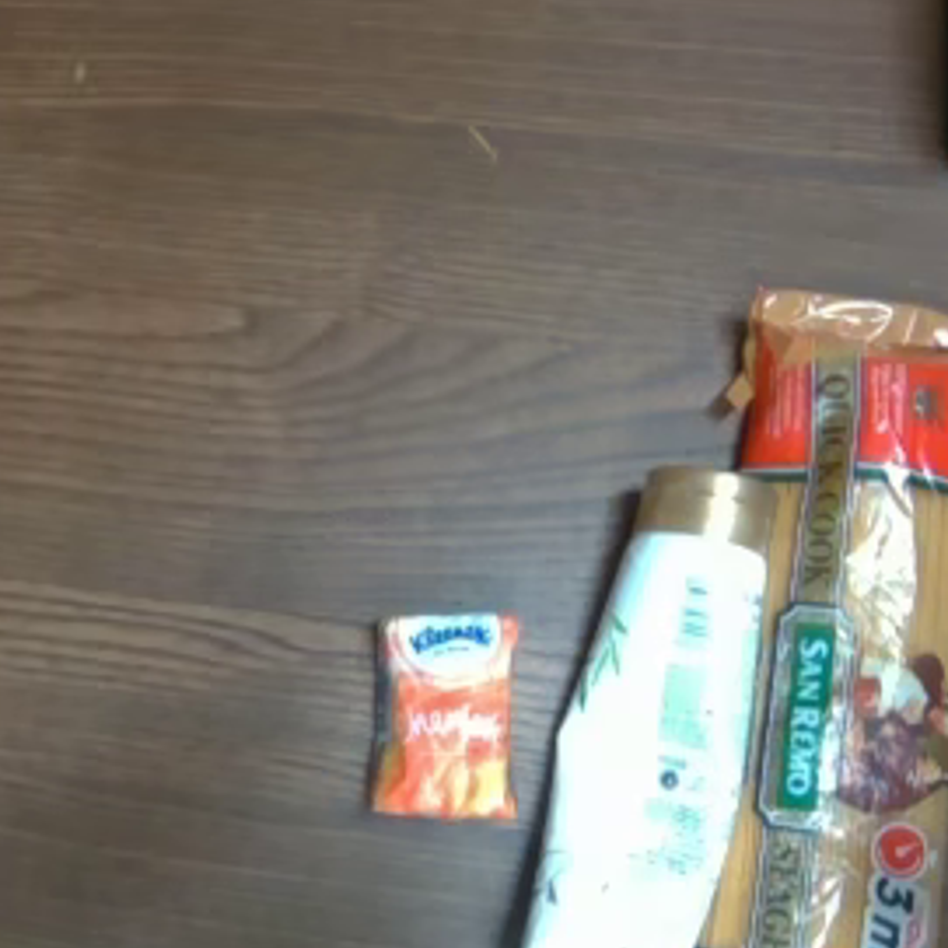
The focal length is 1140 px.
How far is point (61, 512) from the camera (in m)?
0.455
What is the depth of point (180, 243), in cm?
46.8
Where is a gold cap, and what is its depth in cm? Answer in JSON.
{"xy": [708, 505], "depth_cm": 40.2}
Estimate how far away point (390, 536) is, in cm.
44.7
